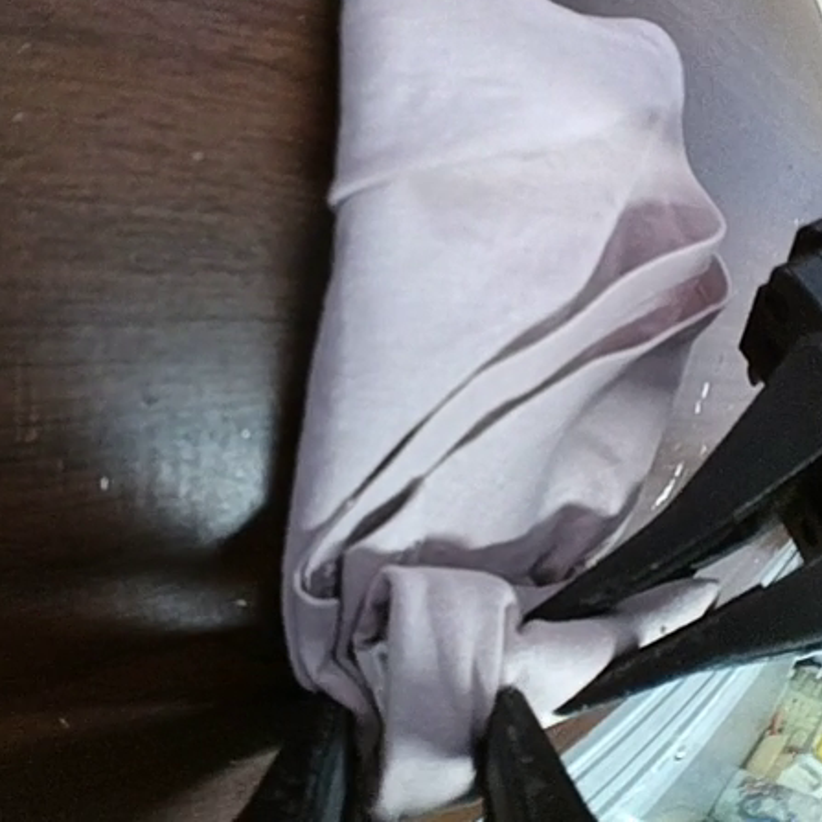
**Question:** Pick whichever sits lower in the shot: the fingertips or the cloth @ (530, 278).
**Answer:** the fingertips

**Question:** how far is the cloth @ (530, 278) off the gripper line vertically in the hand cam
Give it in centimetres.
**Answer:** up: 6.2 cm

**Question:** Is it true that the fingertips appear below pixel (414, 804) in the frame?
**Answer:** no

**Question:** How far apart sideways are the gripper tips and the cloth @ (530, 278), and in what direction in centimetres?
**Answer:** right: 1.9 cm

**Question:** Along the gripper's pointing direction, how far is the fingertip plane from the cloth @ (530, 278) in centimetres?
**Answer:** 3.8 cm

